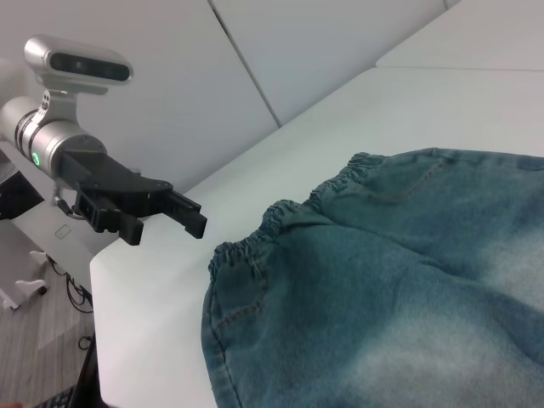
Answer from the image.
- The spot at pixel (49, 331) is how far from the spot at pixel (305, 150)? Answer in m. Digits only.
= 2.333
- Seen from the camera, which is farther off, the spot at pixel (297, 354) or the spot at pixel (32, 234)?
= spot at pixel (32, 234)
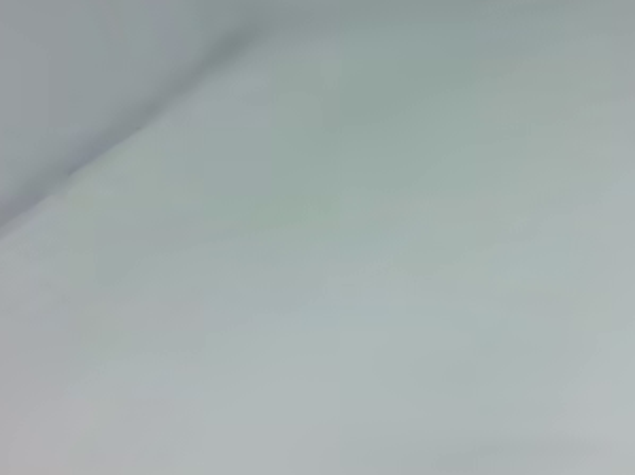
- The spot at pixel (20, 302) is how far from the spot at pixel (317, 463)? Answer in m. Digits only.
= 0.346
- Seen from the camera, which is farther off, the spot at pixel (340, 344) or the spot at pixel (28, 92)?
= spot at pixel (28, 92)
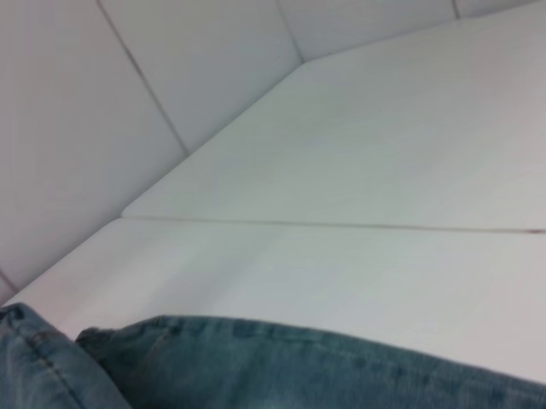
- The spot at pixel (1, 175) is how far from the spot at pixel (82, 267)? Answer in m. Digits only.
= 0.178
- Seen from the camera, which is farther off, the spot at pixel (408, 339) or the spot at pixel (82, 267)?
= spot at pixel (82, 267)
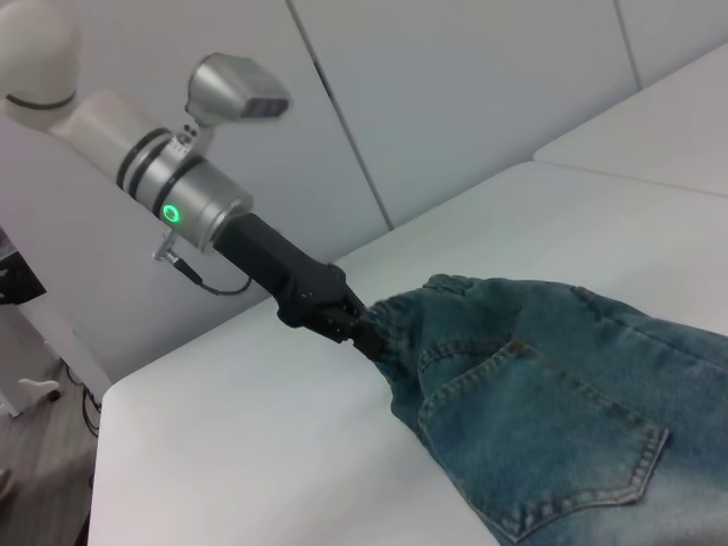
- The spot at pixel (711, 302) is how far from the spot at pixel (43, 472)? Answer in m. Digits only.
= 2.561
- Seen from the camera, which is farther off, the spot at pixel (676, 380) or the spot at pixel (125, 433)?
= spot at pixel (125, 433)
